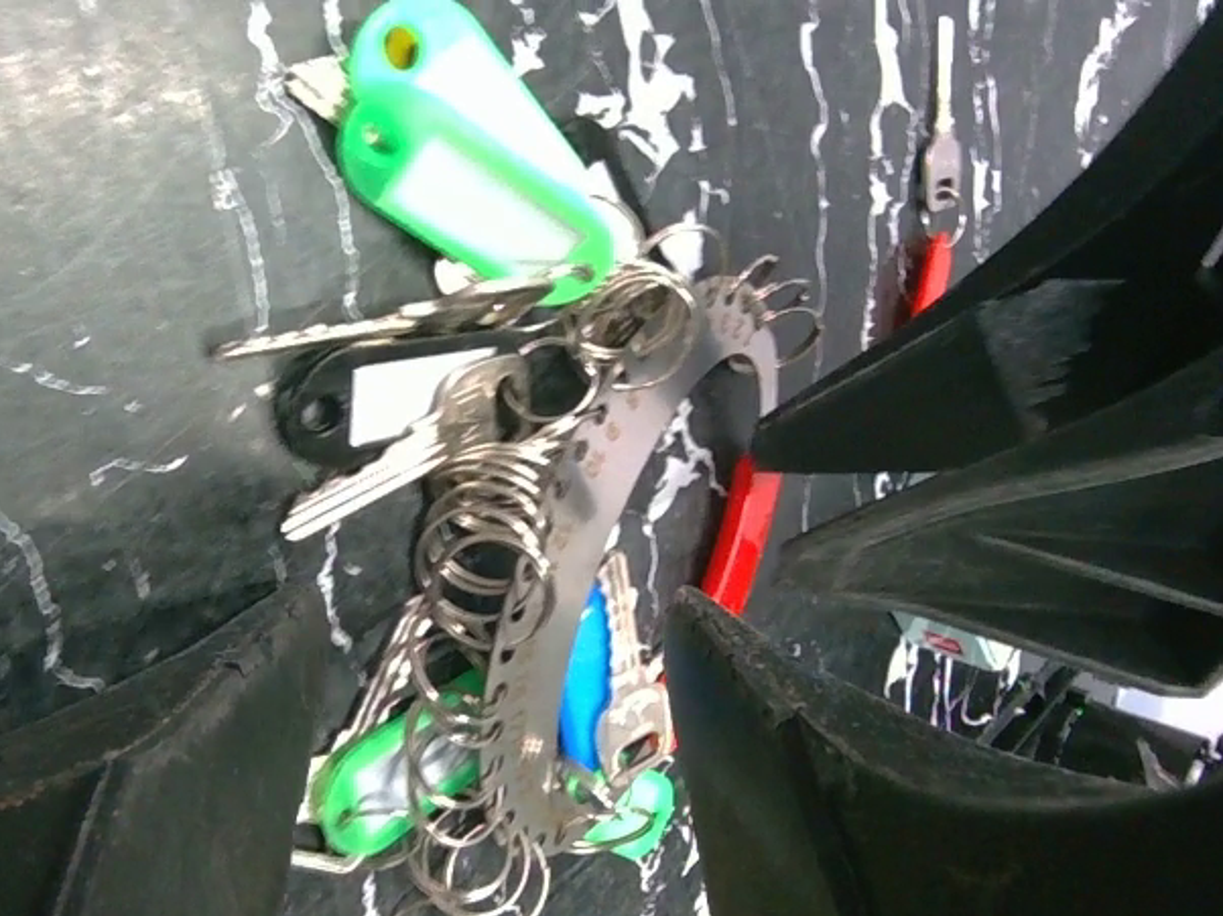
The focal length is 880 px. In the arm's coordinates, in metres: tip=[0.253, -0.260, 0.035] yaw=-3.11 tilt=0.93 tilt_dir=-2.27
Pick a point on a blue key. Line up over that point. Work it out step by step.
Blue key: at (588, 661)
Where the gripper would land: (422, 572)
Error right in the image ≈ 0.039 m
Error up in the image ≈ -0.028 m
Image right, in the arm's axes = (cos(yaw), sin(yaw)) = (cos(-3.11), sin(-3.11)) = (-1.000, -0.032)
Image up, in the arm's axes = (-sin(yaw), cos(yaw)) = (0.032, -1.000)
Move = error right · image right + error up · image up = 0.039 · (-1.000, -0.032) + (-0.028) · (0.032, -1.000) = (-0.040, 0.027) m
New position = tip + move = (0.253, -0.260) + (-0.040, 0.027) = (0.213, -0.233) m
Distance to move = √((-0.040)² + 0.027²) = 0.048 m
Already lined up (within 0.02 m)? 0.048 ≥ 0.02, so no
